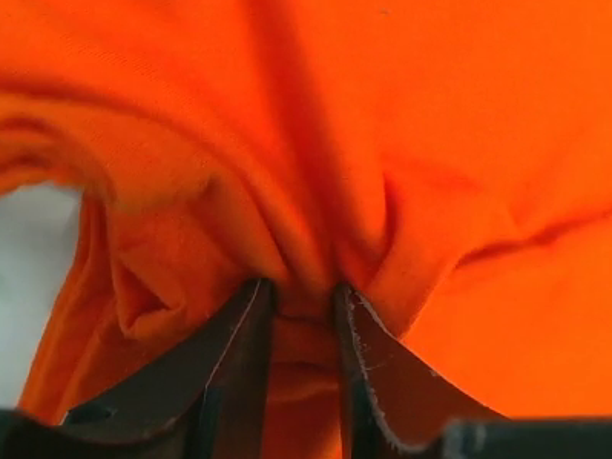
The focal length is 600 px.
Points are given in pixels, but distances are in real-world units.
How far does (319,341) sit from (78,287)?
58mm

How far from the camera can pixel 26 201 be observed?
126 millimetres

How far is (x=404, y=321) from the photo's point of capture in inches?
5.94

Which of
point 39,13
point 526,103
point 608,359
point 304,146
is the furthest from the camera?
point 608,359

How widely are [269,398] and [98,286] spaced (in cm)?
4.9

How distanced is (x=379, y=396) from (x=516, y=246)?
0.350ft

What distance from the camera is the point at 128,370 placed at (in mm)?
134

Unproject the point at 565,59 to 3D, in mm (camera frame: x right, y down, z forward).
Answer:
(72, -47, 160)

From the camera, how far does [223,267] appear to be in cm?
13.8

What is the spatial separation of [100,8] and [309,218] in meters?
0.06

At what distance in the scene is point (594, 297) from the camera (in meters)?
0.19

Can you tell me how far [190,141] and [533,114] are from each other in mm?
94

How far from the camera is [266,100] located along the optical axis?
13.2cm

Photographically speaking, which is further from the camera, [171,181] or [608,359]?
[608,359]

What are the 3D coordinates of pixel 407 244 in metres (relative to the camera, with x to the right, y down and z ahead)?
(0.025, 0.004, 0.146)

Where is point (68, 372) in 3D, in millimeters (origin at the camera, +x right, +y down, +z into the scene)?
(-52, 31, 134)

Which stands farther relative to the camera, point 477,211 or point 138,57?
point 477,211

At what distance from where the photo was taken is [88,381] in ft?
0.44

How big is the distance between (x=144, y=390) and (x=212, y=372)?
11mm

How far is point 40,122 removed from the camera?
11.4 centimetres

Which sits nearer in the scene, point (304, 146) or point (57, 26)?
point (57, 26)

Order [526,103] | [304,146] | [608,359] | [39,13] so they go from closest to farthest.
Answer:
[39,13], [304,146], [526,103], [608,359]

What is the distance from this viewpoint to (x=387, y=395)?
0.268 ft
